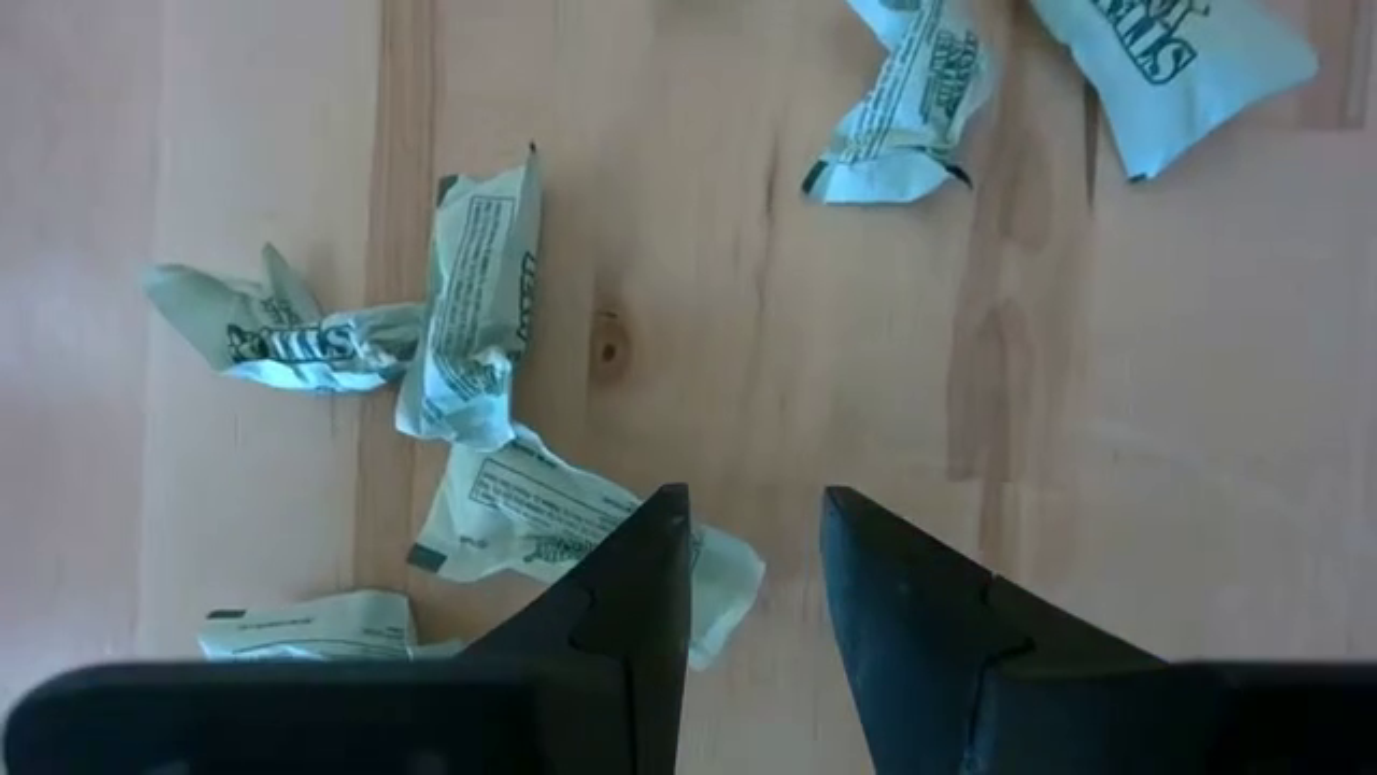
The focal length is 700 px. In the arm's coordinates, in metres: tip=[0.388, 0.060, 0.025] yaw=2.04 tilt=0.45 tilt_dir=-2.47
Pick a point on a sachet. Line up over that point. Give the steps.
Sachet: at (721, 586)
Going straight down, the gripper lands at: (760, 508)
Gap right in the image ≈ -0.007 m
Gap up in the image ≈ -0.013 m
Image right, in the arm's axes = (cos(yaw), sin(yaw)) = (cos(2.04), sin(2.04)) = (-0.452, 0.892)
Image up, in the arm's axes = (-sin(yaw), cos(yaw)) = (-0.892, -0.452)
Move = gap right × image right + gap up × image up = -0.007 × (-0.452, 0.892) + (-0.013) × (-0.892, -0.452) = (0.015, 0.000) m
Target = tip + move = (0.388, 0.060) + (0.015, 0.000) = (0.403, 0.060) m
Length of the move = √(0.015² + 0.000²) = 0.015 m
Lined up already (within 0.02 m)? 0.015 < 0.02, so yes
